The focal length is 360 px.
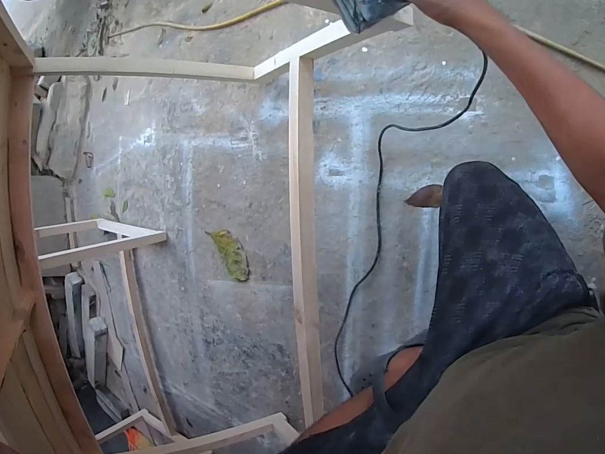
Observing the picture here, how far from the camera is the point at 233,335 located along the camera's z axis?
46.21 inches

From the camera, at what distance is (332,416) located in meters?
0.644

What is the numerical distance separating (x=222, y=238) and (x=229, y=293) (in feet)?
0.593

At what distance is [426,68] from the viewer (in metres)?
0.718

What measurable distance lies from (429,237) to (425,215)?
0.052m

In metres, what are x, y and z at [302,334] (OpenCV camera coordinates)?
(-0.004, 0.246, 0.795)

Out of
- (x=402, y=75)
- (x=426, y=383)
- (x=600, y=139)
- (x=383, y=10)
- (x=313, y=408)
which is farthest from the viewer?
(x=313, y=408)

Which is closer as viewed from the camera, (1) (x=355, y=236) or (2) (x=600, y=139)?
(2) (x=600, y=139)

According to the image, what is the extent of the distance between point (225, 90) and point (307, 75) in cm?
42.0

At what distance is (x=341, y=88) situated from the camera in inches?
32.75

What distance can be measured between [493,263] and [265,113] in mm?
721

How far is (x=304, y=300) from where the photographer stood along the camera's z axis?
773 mm

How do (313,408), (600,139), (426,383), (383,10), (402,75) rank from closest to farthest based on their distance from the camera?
(600,139)
(383,10)
(426,383)
(402,75)
(313,408)

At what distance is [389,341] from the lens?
2.890ft

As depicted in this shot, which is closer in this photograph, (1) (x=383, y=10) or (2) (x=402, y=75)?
(1) (x=383, y=10)

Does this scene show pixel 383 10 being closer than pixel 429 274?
Yes

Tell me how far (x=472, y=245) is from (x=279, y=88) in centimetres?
66.1

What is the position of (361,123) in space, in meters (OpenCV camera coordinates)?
(0.139, -0.248, 0.828)

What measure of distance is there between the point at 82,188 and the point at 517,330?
6.203 feet

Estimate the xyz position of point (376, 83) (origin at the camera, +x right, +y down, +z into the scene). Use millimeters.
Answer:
(171, -340, 791)

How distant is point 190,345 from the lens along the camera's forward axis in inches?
52.27

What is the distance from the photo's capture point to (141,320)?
1453mm

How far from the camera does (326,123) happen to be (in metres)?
0.875
